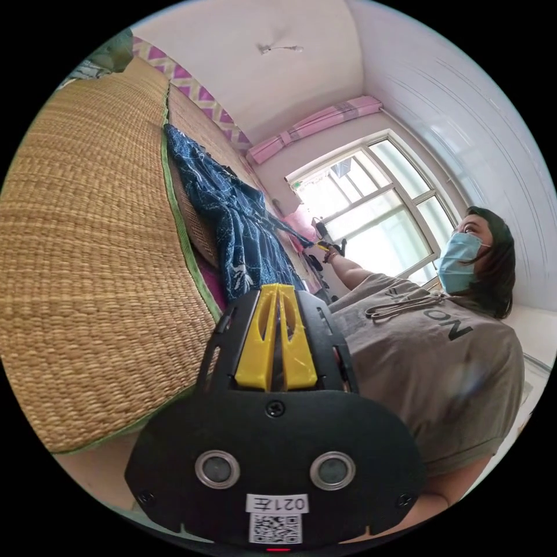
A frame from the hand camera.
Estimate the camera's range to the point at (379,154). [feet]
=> 6.6 feet from the camera.
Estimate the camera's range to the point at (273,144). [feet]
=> 6.9 feet from the camera.
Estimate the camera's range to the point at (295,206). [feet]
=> 7.6 feet from the camera.
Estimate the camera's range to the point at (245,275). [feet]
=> 1.5 feet from the camera.
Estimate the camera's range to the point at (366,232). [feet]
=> 7.4 feet from the camera.
